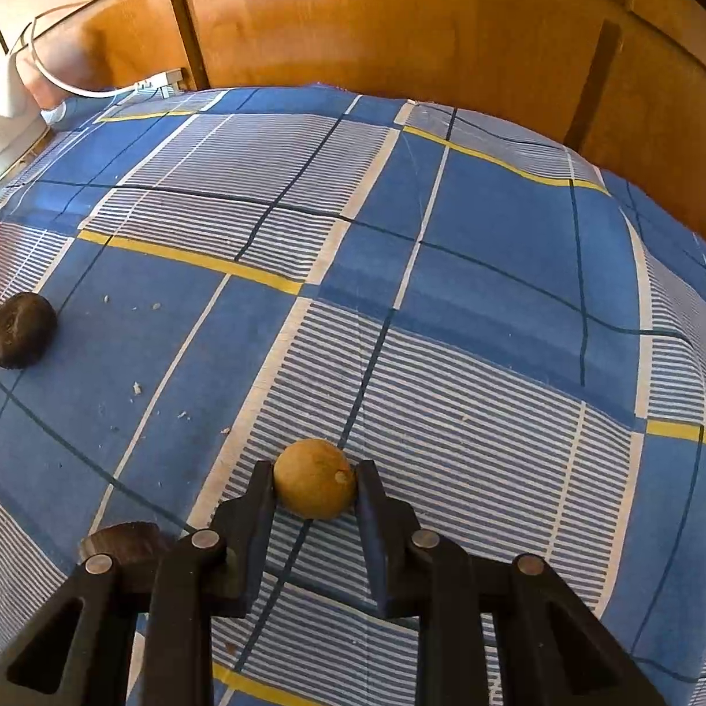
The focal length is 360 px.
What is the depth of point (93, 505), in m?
0.122
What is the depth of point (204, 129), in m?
0.224
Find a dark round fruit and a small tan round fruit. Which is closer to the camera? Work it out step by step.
Dark round fruit: at (24, 324), depth ≈ 13.9 cm
Small tan round fruit: at (313, 475), depth ≈ 10.5 cm
Comparison: 10.5 < 13.9
Answer: small tan round fruit
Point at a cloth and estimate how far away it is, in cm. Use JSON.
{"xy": [422, 287], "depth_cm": 15.0}
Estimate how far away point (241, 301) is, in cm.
15.5
